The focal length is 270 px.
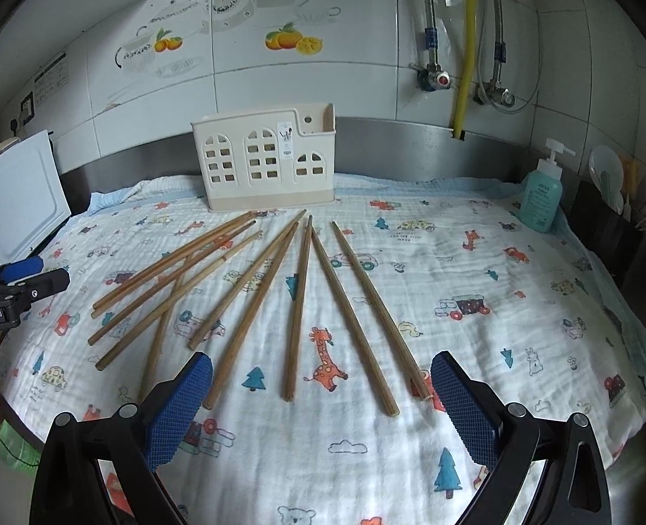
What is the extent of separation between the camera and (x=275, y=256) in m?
0.28

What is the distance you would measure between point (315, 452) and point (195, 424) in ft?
0.26

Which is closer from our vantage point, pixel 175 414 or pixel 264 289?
pixel 175 414

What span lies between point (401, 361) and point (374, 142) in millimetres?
390

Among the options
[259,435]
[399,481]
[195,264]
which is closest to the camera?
[399,481]

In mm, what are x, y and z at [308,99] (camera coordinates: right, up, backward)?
(-24, 292, -420)

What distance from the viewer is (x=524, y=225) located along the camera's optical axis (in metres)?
0.36

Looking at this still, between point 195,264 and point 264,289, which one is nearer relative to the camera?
point 264,289

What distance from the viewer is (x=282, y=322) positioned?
0.21 meters

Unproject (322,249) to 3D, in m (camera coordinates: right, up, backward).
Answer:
(0.000, 0.013, -0.285)

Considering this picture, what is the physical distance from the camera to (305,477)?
0.12 meters

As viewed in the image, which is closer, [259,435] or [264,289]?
[259,435]

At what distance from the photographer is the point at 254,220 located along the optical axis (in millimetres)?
349

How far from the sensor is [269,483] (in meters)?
0.11

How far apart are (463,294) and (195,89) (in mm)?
541

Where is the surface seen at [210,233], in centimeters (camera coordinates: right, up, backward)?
(-14.3, 3.8, -32.1)

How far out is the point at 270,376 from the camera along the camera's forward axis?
0.560 feet

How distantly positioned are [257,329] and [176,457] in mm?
117

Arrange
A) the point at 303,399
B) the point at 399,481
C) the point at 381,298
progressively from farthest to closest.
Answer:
the point at 381,298, the point at 303,399, the point at 399,481

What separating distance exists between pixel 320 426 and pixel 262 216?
28.1cm

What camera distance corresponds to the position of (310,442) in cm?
13.3

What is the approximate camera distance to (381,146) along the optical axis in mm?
446

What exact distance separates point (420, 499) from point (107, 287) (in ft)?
1.18
